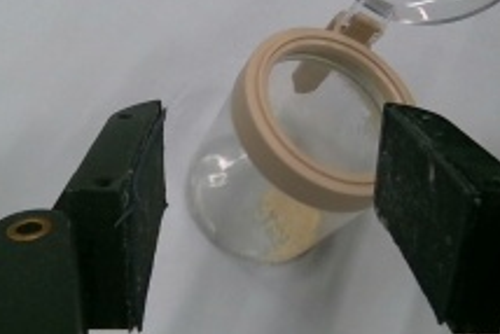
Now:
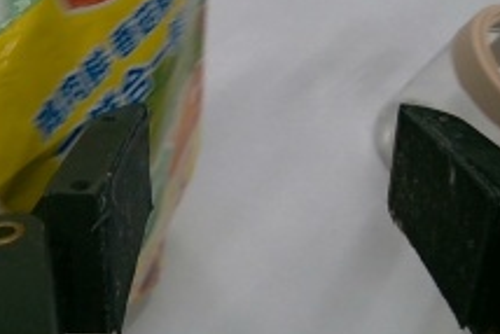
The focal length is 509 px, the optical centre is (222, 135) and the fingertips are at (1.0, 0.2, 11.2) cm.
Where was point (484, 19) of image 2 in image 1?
[267, 53]
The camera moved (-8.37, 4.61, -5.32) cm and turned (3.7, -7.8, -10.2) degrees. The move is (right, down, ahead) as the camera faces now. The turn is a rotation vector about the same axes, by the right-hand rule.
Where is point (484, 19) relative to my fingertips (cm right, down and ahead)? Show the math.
Match in image 1: (267, 53)
Lens distortion: small
Without the rotation = (267, 53) rotated by (-3.7, 7.8, 10.2) degrees = (348, 100)
Parallax in x = 348 - 484 = -136 px
Pixels from centre = 348 - 222 = 126 px
Depth = (focal length × move right - pixels from centre × move ahead) / parallax = (509 × (-8.37) - 126 × (-5.32)) / (-136) = (-4260.33 - (-670.32)) / (-136) = -3590.01 / (-136) = 26.4 cm
Right of the camera = (x - centre x) × depth / focal length = (484 - 222) × 26.4 / 509 = 13.6 cm
Down from the camera = (y - centre y) × depth / focal length = (19 - 135) × 26.4 / 509 = -6.0 cm
Offset = (right, down, depth) - fingertips = (13.6, -6.0, 26.4) - (1.0, 0.2, 11.2) = (12.6, -6.2, 15.2) cm
If I closed now, would that point be between the fingertips? no
